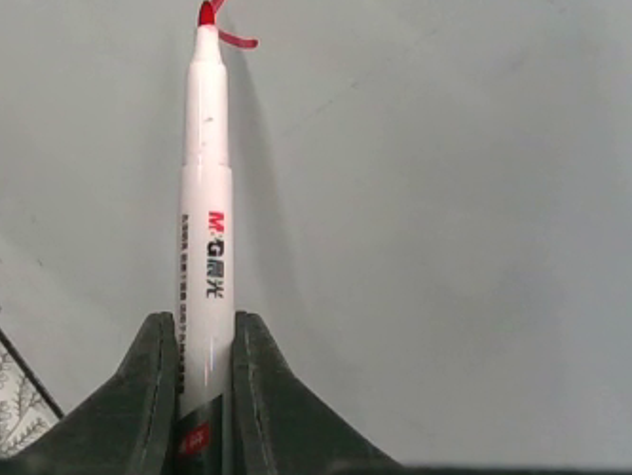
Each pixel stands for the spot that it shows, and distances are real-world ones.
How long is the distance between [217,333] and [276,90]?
0.067 meters

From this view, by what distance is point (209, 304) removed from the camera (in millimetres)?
122

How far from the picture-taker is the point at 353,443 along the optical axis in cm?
8.3

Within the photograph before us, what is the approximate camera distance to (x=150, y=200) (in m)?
0.210

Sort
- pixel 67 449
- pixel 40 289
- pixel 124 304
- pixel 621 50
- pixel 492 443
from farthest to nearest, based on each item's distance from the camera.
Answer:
1. pixel 40 289
2. pixel 124 304
3. pixel 492 443
4. pixel 621 50
5. pixel 67 449

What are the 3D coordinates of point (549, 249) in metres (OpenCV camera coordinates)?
(0.044, 0.002, 0.148)

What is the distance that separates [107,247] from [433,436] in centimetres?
11.6

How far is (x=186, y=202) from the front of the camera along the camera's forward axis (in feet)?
0.422

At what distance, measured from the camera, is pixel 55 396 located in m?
0.306

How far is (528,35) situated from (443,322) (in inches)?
2.52

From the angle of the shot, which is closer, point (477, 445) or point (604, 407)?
point (604, 407)

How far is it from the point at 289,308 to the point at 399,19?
8.1cm

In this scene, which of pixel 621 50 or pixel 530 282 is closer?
pixel 621 50

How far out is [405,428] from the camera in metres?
0.188

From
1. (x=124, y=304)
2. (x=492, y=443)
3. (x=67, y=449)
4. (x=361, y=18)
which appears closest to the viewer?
(x=67, y=449)

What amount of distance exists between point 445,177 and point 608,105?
33 millimetres

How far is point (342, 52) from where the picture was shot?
153 mm

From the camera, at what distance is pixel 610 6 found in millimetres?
125

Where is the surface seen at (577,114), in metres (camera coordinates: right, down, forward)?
(0.045, -0.021, 0.135)

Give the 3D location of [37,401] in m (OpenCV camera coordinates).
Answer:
(-0.124, 0.073, 0.318)

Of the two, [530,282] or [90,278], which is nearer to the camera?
[530,282]

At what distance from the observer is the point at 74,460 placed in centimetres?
7.2

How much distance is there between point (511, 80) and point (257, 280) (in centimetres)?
8.6
